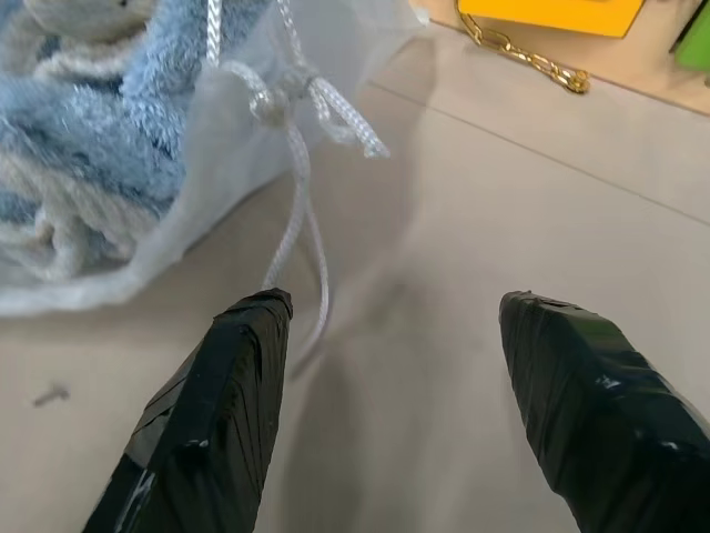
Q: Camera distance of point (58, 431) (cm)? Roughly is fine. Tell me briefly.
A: Point (58, 431) sits 11 cm from the camera.
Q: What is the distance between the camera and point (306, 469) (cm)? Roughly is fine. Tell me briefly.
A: Point (306, 469) lies at roughly 10 cm from the camera.
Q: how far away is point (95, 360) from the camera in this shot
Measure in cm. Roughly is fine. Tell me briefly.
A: By my estimate, point (95, 360) is 12 cm from the camera.
